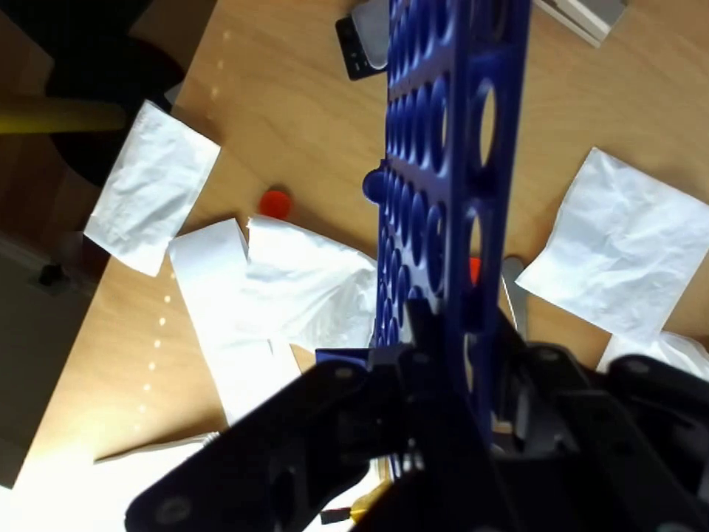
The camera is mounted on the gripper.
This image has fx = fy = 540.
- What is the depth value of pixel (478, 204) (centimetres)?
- 13.2 cm
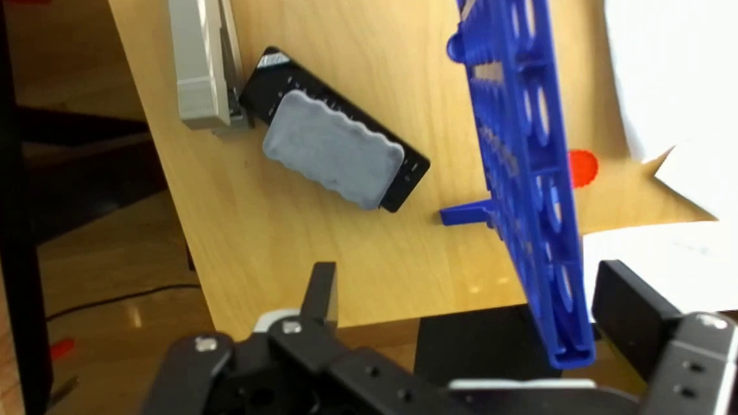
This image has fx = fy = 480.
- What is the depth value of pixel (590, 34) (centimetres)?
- 35.8 cm
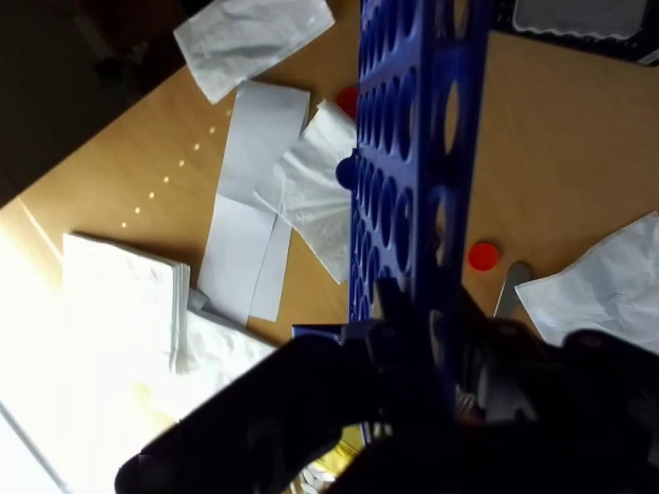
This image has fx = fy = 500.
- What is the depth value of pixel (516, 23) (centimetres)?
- 44.7 cm
